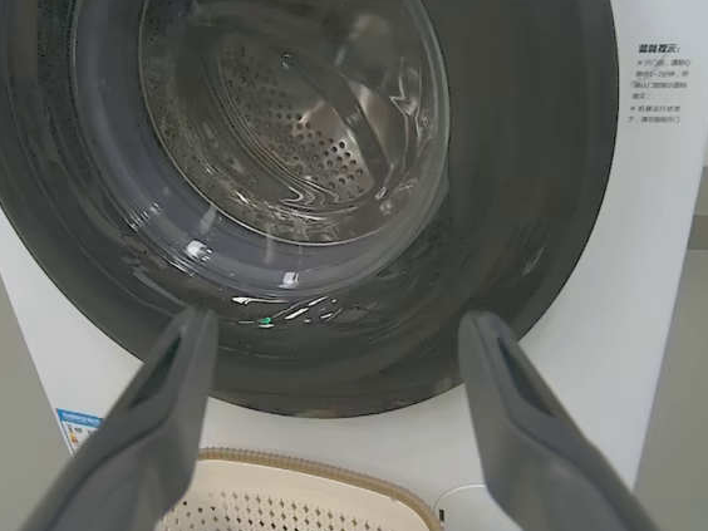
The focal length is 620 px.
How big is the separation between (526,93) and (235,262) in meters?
0.281

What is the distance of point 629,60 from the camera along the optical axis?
1.158 ft

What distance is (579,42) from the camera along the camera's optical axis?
310mm

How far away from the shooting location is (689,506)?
0.666 metres

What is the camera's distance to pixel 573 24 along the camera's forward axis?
1.009ft

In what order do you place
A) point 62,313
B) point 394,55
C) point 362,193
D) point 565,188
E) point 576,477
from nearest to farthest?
point 576,477
point 565,188
point 394,55
point 362,193
point 62,313

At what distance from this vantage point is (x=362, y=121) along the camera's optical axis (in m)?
0.456

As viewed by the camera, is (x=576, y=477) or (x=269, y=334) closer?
(x=576, y=477)

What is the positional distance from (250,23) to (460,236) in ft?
0.707

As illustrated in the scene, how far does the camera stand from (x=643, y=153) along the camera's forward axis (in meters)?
0.377

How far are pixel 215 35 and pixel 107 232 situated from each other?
7.23 inches

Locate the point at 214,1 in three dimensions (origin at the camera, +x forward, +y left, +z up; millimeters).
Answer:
(435, 102, 192)

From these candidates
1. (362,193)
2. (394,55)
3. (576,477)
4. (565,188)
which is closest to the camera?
(576,477)

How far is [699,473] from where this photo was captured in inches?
27.55

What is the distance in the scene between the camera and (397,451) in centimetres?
55.3

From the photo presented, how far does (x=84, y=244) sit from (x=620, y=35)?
0.421 m

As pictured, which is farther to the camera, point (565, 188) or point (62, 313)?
point (62, 313)

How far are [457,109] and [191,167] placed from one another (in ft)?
0.790

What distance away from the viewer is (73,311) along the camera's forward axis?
57.4 centimetres

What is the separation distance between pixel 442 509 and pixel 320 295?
23.6cm

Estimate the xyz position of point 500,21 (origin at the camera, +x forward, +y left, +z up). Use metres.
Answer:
(0.332, -0.078, 0.131)

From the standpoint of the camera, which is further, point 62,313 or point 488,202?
point 62,313

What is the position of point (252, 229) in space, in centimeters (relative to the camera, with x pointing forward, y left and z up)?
(52.2, 8.7, 3.1)
